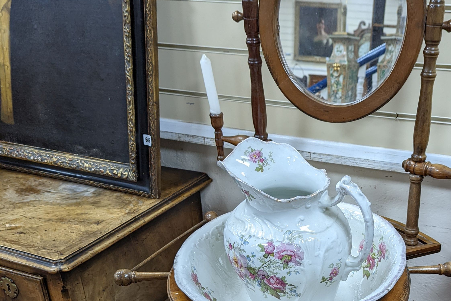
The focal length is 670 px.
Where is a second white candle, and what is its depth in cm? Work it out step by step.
Location: (210, 85)
Endpoints: (203, 53), (216, 113)
Apparent size = √((216 − 203)² + (113 − 53)²) = 61 px
True size ≈ 12.4 cm
Depth = focal length × true size / apparent size = 670 × 12.4 / 61 = 136.2 cm
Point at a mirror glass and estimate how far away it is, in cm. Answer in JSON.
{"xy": [343, 15], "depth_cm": 127.4}
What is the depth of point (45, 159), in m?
1.532
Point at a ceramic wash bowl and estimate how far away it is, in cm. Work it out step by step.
Location: (234, 298)
Endpoints: (177, 282), (402, 270)
Apparent size = √((402 − 177)² + (282 − 270)²) = 225 px
True size ≈ 41.6 cm
Depth = focal length × true size / apparent size = 670 × 41.6 / 225 = 123.9 cm
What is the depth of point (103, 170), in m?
1.477
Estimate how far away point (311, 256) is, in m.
1.086
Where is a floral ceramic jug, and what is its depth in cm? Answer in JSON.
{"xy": [290, 230], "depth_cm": 108.5}
